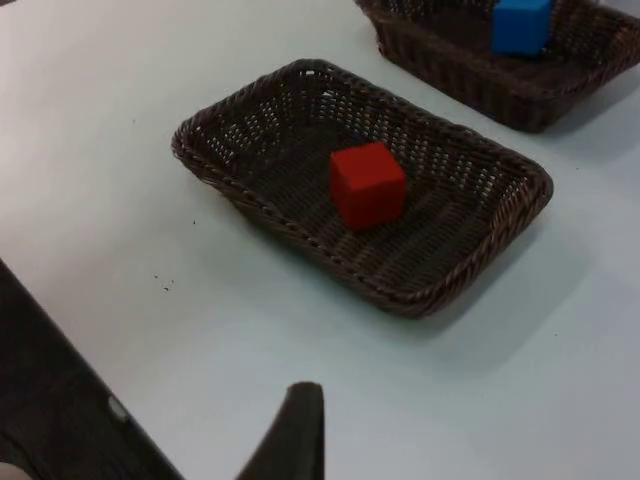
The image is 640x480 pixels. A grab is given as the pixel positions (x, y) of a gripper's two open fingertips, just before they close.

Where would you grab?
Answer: [[324, 174], [410, 212]]

